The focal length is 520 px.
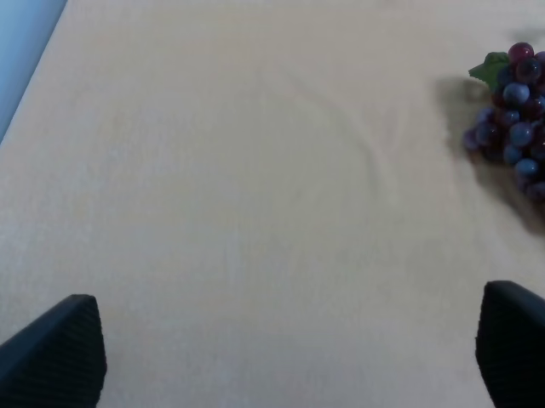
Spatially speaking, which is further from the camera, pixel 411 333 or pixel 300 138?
pixel 300 138

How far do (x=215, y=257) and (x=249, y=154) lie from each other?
10.3 cm

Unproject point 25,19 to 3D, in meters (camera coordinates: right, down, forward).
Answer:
(-0.242, -0.180, 0.509)

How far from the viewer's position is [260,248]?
40.4 cm

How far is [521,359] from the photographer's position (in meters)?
0.102

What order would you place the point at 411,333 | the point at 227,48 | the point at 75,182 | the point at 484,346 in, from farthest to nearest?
the point at 227,48, the point at 75,182, the point at 411,333, the point at 484,346

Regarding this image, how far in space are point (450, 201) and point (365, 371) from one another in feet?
0.519

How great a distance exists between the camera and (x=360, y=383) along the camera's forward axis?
351 millimetres

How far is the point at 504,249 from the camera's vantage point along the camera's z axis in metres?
0.402

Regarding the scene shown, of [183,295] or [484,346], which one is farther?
[183,295]

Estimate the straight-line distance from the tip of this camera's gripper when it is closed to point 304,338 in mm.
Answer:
256

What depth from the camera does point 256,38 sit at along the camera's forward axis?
52.7 cm

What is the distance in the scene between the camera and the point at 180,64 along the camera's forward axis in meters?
0.508

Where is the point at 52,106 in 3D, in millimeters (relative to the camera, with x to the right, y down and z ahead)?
(-203, -90, 479)

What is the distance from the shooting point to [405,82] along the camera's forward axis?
19.46 inches

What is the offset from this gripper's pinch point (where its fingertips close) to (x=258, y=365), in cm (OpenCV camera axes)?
(-1.5, 8.2, 23.8)

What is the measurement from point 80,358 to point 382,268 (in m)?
0.312

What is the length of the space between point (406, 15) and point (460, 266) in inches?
11.20

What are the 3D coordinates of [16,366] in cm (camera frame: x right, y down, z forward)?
(-4.3, 2.7, 8.7)

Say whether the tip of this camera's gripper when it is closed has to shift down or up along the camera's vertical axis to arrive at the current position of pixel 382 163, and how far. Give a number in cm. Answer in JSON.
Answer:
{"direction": "up", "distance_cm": 6.4}

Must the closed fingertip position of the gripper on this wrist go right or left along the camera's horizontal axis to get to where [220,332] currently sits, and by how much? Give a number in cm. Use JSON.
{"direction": "left", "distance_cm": 4.2}

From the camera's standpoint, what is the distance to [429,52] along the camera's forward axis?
0.515m

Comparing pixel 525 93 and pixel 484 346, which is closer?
pixel 484 346

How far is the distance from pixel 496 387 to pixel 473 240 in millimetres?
312

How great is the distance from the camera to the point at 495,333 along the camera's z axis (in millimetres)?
112

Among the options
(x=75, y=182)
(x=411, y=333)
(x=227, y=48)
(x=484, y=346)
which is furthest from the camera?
(x=227, y=48)

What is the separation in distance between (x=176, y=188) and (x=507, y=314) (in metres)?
0.354
